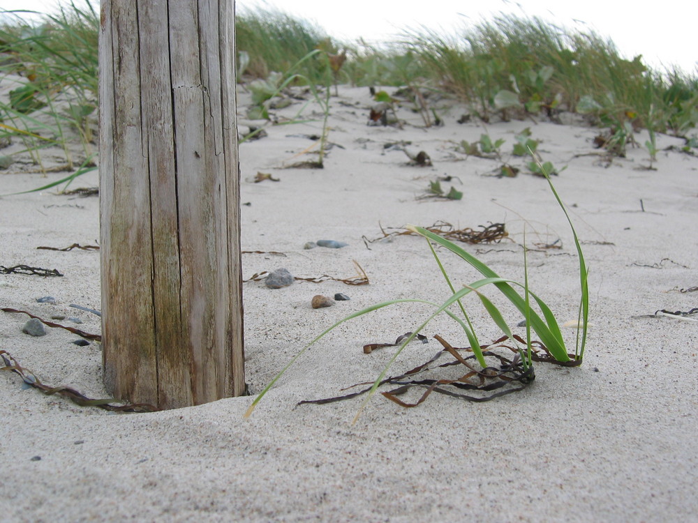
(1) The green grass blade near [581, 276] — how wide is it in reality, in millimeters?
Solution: 8 mm.
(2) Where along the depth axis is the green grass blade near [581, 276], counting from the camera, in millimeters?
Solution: 851 mm.
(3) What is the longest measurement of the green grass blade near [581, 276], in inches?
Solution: 7.6 in.
